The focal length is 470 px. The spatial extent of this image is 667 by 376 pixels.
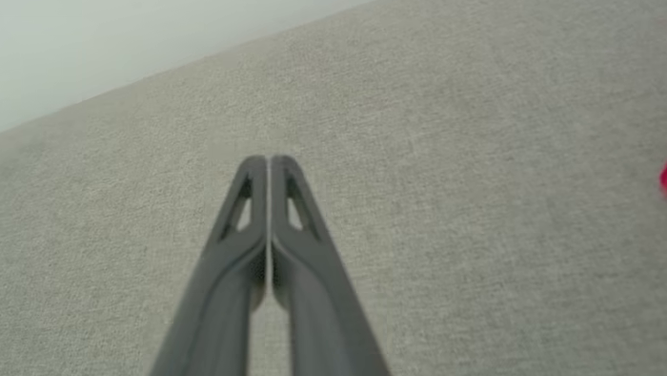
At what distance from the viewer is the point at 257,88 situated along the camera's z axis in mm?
376

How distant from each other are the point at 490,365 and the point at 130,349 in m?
0.172

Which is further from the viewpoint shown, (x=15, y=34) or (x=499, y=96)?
(x=15, y=34)

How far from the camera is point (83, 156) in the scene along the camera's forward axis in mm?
387

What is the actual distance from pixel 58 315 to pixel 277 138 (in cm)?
17.6

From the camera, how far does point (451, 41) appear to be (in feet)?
1.113

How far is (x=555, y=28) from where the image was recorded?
31.6cm

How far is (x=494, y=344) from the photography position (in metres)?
0.199

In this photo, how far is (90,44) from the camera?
642 mm

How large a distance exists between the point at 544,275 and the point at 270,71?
27.0 centimetres

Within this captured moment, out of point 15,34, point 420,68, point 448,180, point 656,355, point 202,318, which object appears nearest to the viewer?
point 202,318

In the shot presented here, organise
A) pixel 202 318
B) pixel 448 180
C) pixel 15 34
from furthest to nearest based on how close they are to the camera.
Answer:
pixel 15 34, pixel 448 180, pixel 202 318

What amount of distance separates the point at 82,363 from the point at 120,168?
0.523ft

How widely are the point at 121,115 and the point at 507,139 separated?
345mm

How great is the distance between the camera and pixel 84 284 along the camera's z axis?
0.276 m

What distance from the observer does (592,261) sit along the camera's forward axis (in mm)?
208

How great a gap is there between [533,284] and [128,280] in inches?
8.37

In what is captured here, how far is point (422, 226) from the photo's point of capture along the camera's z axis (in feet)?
0.781

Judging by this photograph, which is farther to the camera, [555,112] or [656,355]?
[555,112]

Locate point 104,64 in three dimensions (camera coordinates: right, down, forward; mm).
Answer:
(-356, -192, 666)

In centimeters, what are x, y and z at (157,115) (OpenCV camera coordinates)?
(-15.8, -6.5, 39.7)

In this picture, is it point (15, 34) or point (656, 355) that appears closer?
point (656, 355)

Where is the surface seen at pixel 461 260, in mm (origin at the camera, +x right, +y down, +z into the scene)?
(56, 31, 223)
